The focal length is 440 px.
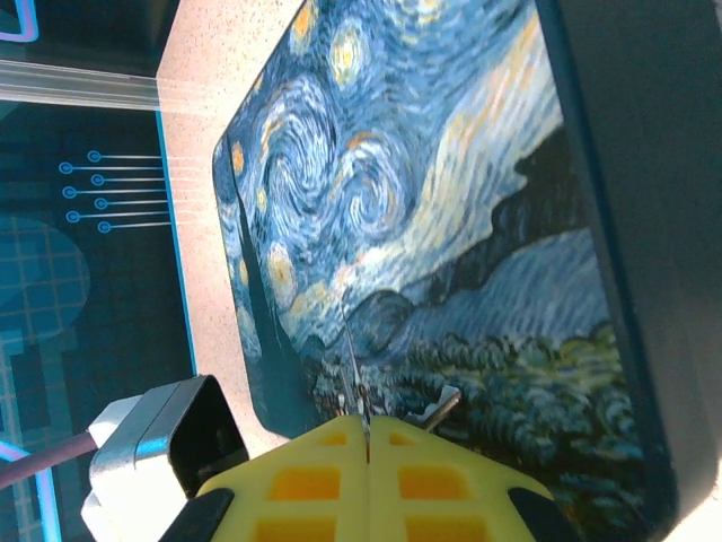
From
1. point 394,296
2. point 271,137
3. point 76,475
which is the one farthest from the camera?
point 76,475

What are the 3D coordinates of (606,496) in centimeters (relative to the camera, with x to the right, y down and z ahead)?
(4.1, 3.7, 7.3)

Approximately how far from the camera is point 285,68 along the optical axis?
145mm

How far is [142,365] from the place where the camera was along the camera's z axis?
68.9cm

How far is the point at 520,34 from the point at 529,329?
5.1 centimetres

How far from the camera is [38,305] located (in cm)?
62.3

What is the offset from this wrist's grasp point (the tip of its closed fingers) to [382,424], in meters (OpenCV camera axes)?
(0.003, -0.006, -0.008)

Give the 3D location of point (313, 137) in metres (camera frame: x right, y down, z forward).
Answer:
(-0.015, -0.043, 0.136)

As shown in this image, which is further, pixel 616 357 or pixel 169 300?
pixel 169 300

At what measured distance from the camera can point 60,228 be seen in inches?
25.37

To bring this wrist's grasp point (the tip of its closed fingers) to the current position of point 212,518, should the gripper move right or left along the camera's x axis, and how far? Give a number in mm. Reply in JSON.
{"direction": "left", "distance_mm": 21}

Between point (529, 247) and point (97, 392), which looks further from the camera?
point (97, 392)

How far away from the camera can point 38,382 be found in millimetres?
616

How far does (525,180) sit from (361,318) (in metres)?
0.06

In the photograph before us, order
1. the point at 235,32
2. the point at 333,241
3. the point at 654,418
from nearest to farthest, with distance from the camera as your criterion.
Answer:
the point at 654,418
the point at 333,241
the point at 235,32

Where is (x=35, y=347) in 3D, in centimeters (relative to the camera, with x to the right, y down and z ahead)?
(-46.2, 10.1, 61.8)

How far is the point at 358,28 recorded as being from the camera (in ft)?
0.36

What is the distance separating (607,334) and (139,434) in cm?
11.5

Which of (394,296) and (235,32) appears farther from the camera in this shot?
(235,32)

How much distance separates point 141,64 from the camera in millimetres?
658

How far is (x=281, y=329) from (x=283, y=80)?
0.09m

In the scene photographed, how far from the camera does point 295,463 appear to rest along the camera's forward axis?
0.07 metres

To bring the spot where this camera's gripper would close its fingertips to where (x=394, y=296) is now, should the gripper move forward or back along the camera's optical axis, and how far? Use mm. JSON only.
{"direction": "forward", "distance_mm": 19}

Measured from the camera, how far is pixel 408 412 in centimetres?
10.9

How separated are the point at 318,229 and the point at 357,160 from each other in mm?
29

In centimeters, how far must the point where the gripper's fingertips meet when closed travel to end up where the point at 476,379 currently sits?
2.6
